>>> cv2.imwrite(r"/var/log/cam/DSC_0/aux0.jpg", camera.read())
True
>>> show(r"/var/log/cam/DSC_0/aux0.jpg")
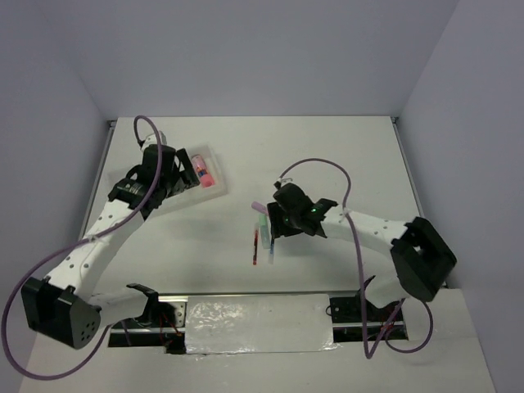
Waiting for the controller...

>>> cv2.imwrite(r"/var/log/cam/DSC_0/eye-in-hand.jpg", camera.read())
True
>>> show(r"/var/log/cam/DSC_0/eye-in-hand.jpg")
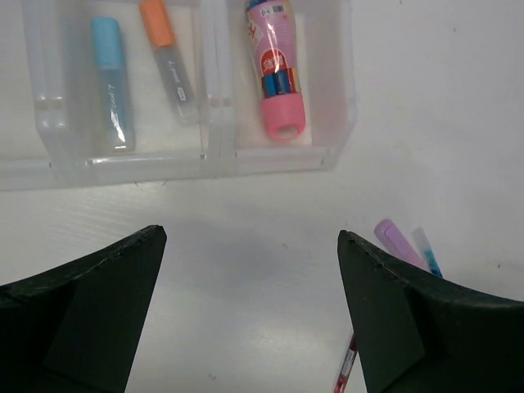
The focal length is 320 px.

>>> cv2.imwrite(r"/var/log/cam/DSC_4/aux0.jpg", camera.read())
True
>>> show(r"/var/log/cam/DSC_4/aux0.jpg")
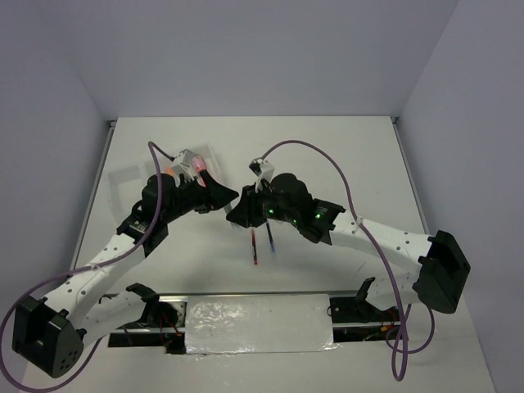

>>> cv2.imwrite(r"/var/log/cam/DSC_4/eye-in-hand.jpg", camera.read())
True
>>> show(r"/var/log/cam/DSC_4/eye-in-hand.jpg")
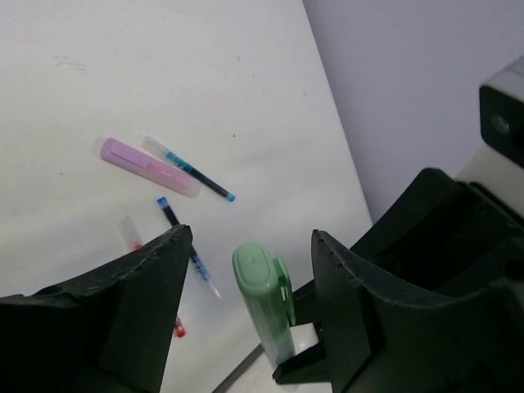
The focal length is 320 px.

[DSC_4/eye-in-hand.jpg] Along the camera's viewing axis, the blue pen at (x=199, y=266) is thirty-eight centimetres out.
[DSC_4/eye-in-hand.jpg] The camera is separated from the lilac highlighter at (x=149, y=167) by thirty-four centimetres.
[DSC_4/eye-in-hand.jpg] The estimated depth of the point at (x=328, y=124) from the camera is seventy centimetres.
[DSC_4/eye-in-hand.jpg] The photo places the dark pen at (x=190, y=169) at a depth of thirty-nine centimetres.
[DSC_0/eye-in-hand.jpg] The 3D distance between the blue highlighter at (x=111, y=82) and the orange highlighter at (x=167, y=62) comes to six centimetres.
